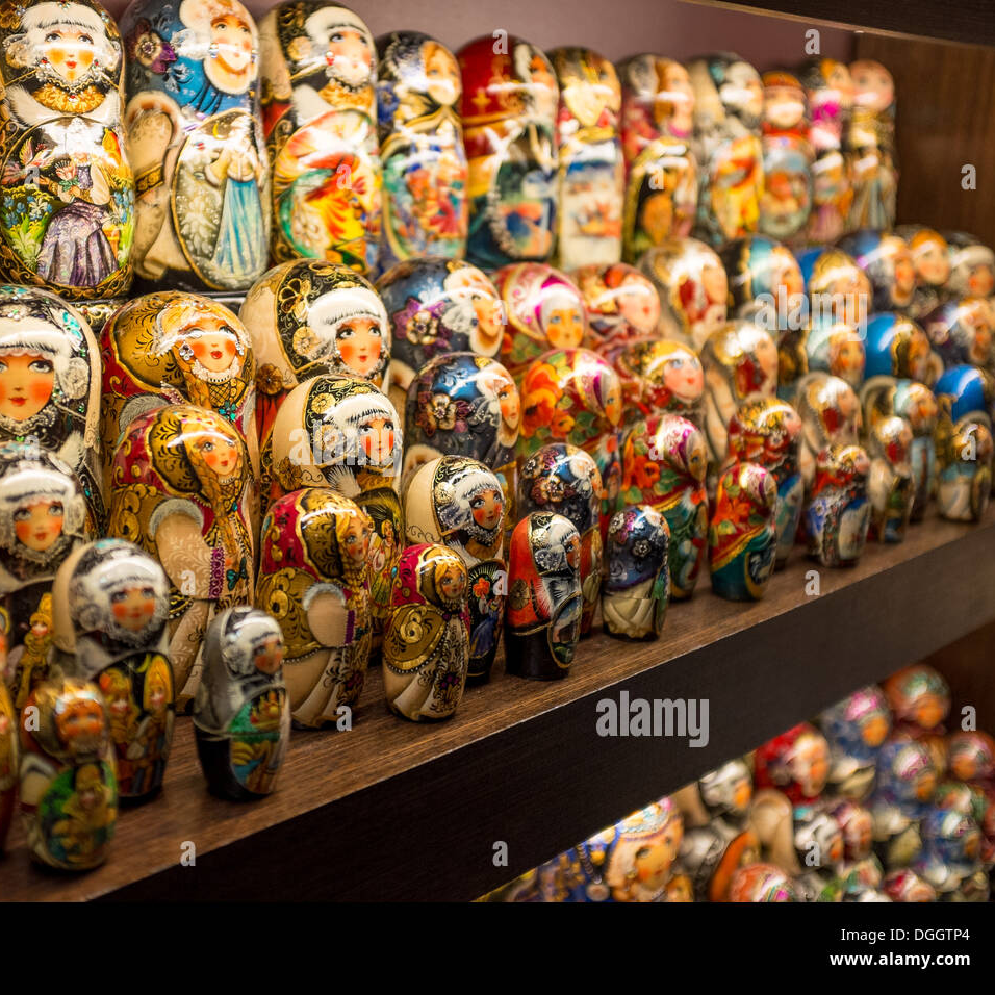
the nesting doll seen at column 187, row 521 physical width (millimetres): 52
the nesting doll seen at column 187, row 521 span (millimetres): 113
